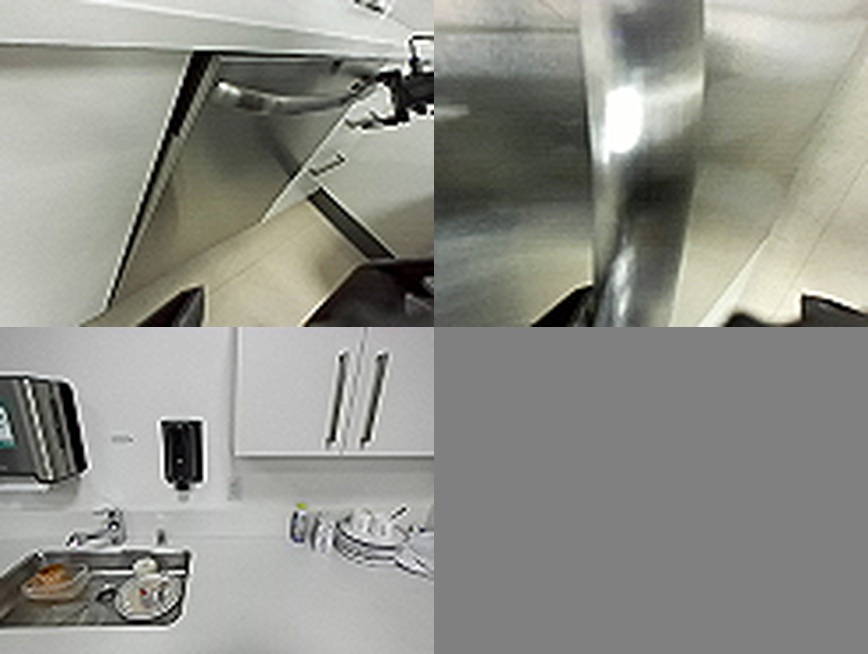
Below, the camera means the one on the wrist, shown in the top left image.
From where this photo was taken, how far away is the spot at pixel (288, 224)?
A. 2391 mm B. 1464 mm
B
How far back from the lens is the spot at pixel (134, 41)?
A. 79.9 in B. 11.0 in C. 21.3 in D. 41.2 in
B
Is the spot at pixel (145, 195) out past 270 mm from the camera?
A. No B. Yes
B
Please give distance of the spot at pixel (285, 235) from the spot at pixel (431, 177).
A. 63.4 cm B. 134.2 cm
A
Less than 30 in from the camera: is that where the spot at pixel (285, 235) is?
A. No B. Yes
A
